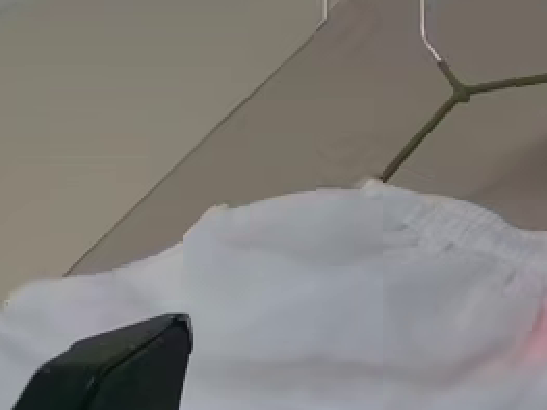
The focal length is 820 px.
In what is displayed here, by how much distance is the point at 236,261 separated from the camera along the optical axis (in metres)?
0.418

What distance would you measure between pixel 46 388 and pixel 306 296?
308mm

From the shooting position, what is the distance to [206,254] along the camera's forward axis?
1.407 ft

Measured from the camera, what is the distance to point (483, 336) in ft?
1.103

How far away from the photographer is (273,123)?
0.579m

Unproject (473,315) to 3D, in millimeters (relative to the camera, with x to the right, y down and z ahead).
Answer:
(86, 48, 348)

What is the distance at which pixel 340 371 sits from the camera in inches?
13.47

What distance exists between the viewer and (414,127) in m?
0.521

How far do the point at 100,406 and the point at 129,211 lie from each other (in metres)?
0.458

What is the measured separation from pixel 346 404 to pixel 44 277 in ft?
0.748

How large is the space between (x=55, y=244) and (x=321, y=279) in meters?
0.200

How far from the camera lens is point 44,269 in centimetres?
49.6

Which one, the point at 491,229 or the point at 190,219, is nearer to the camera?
the point at 491,229

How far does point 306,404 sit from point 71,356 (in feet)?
0.845

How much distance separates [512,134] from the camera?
19.06 inches

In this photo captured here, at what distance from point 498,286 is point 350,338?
0.070m

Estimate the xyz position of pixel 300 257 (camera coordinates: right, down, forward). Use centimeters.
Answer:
(1.4, 2.6, 40.8)

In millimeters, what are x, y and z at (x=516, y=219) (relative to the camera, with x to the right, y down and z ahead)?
(125, 7, 414)

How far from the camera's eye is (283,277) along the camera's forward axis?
0.399 meters
